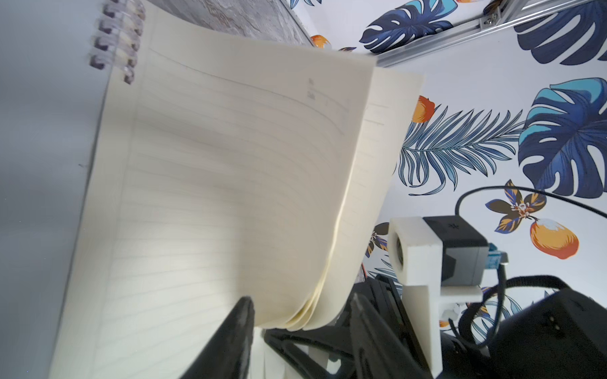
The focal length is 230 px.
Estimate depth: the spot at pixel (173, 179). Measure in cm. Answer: About 13.4 cm from the camera.
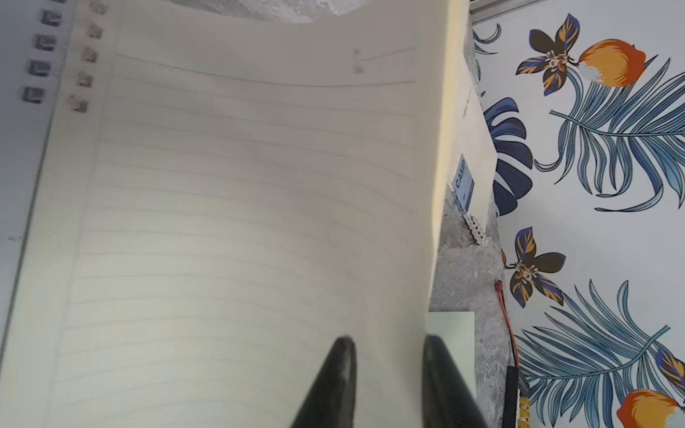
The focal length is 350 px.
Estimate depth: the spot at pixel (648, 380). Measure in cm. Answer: About 51.9 cm from the camera.
